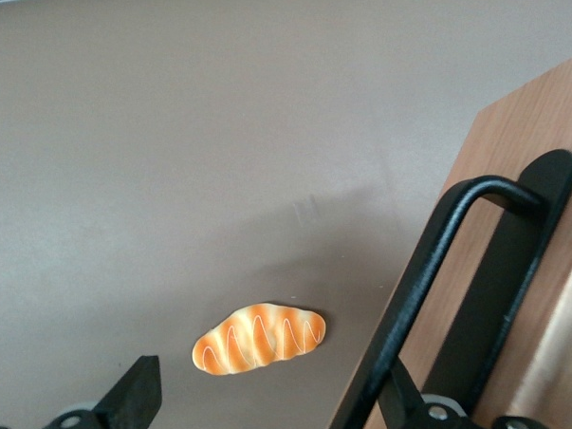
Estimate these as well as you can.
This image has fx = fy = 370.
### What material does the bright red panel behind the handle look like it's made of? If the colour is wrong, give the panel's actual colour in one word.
Brown

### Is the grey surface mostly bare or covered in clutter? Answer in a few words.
Mostly bare

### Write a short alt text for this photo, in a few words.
Toy bread roll near a black handle

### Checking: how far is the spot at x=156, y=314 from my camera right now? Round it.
~0.38 meters.

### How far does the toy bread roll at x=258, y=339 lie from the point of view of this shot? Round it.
~0.36 meters.

